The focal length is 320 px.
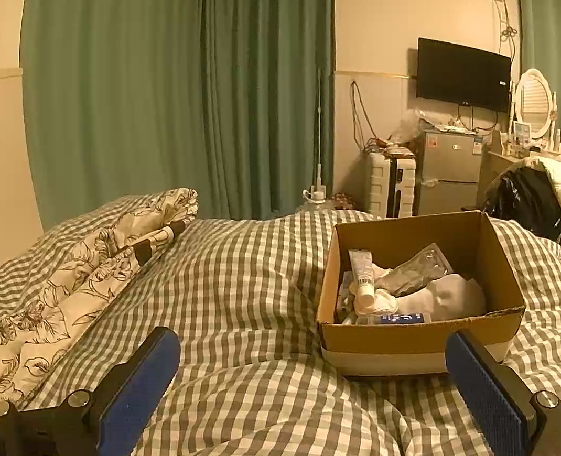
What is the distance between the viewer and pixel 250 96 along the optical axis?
2153 millimetres

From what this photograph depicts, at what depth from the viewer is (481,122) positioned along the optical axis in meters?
1.876

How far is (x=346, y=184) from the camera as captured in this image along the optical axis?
2.241 meters

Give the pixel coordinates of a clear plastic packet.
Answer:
(422, 271)

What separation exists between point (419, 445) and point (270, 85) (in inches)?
88.09

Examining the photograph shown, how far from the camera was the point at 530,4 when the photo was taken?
140.2 cm

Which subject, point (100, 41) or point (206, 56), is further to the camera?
point (206, 56)

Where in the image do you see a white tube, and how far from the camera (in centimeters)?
(363, 276), 38.3 centimeters

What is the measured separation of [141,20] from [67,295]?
1.403 m

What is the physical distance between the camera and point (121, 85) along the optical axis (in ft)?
3.881

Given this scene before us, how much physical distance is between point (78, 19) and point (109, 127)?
1.593 feet

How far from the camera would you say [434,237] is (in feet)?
1.388

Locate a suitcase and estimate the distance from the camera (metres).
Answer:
(390,184), 1.756 metres

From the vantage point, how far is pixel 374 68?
6.339 feet

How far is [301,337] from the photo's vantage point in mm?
372

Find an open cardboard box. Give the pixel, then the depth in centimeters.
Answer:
[422,339], 28.7 centimeters

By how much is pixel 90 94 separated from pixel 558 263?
56.92 inches

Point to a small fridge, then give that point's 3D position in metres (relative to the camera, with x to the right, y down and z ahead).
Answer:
[448, 171], at (0.991, -0.346, 1.719)

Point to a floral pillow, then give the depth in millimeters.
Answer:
(63, 300), 415 millimeters

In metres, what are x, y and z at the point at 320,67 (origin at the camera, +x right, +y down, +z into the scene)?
(0.250, -1.104, 2.021)

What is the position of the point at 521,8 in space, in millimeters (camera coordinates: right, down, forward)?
(1731, -1697, 1474)

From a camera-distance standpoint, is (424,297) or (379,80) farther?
(379,80)

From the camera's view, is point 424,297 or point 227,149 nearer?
point 424,297
